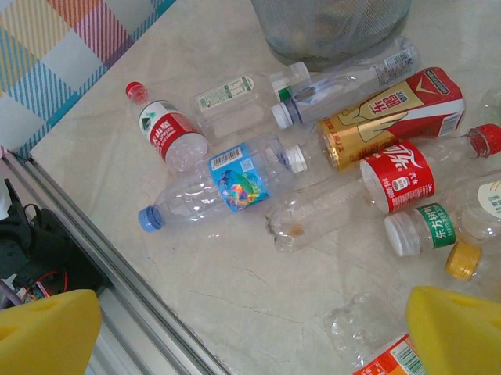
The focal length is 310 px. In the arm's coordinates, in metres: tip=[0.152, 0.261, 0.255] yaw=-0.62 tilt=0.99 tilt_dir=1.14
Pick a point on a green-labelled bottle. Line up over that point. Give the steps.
Green-labelled bottle: at (434, 226)
Spot straight below the gripper: (323, 340)
Gap right in the picture ≈ 0.112 m
Gap up in the picture ≈ 0.085 m
Picture right, in the arm's axes = (cos(yaw), sin(yaw)) = (cos(-0.62), sin(-0.62)) = (0.814, -0.581)
Picture up, in the arm's axes = (-sin(yaw), cos(yaw)) = (0.581, 0.814)
Move = gap right × picture right + gap up × picture up = 0.112 × (0.814, -0.581) + 0.085 × (0.581, 0.814) = (0.141, 0.004) m
New position = tip + move = (0.152, 0.261) + (0.141, 0.004) = (0.293, 0.265) m
Length of the move = √(0.141² + 0.004²) = 0.141 m
Already lined up (within 0.02 m)? 0.141 ≥ 0.02, so no
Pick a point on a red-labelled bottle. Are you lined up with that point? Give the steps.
Red-labelled bottle: at (395, 178)
Spot straight below the gripper: (323, 340)
Gap right in the picture ≈ 0.088 m
Gap up in the picture ≈ 0.131 m
Picture right, in the arm's axes = (cos(yaw), sin(yaw)) = (cos(-0.62), sin(-0.62)) = (0.814, -0.581)
Picture up, in the arm's axes = (-sin(yaw), cos(yaw)) = (0.581, 0.814)
Move = gap right × picture right + gap up × picture up = 0.088 × (0.814, -0.581) + 0.131 × (0.581, 0.814) = (0.148, 0.056) m
New position = tip + move = (0.152, 0.261) + (0.148, 0.056) = (0.300, 0.317) m
Length of the move = √(0.148² + 0.056²) = 0.158 m
Lined up (within 0.02 m)? 0.158 ≥ 0.02, so no
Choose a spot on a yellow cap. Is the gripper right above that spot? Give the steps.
Yellow cap: at (463, 260)
Spot straight below the gripper: (323, 340)
Gap right in the picture ≈ 0.125 m
Gap up in the picture ≈ 0.055 m
Picture right, in the arm's axes = (cos(yaw), sin(yaw)) = (cos(-0.62), sin(-0.62)) = (0.814, -0.581)
Picture up, in the arm's axes = (-sin(yaw), cos(yaw)) = (0.581, 0.814)
Move = gap right × picture right + gap up × picture up = 0.125 × (0.814, -0.581) + 0.055 × (0.581, 0.814) = (0.134, -0.028) m
New position = tip + move = (0.152, 0.261) + (0.134, -0.028) = (0.286, 0.233) m
Length of the move = √(0.134² + (-0.028)²) = 0.137 m
Lined up (within 0.02 m)? 0.137 ≥ 0.02, so no
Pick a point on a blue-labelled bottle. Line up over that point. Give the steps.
Blue-labelled bottle: at (235, 181)
Spot straight below the gripper: (323, 340)
Gap right in the picture ≈ -0.068 m
Gap up in the picture ≈ 0.153 m
Picture right, in the arm's axes = (cos(yaw), sin(yaw)) = (cos(-0.62), sin(-0.62)) = (0.814, -0.581)
Picture up, in the arm's axes = (-sin(yaw), cos(yaw)) = (0.581, 0.814)
Move = gap right × picture right + gap up × picture up = -0.068 × (0.814, -0.581) + 0.153 × (0.581, 0.814) = (0.034, 0.164) m
New position = tip + move = (0.152, 0.261) + (0.034, 0.164) = (0.186, 0.425) m
Length of the move = √(0.034² + 0.164²) = 0.167 m
Already lined up (within 0.02 m)? 0.167 ≥ 0.02, so no
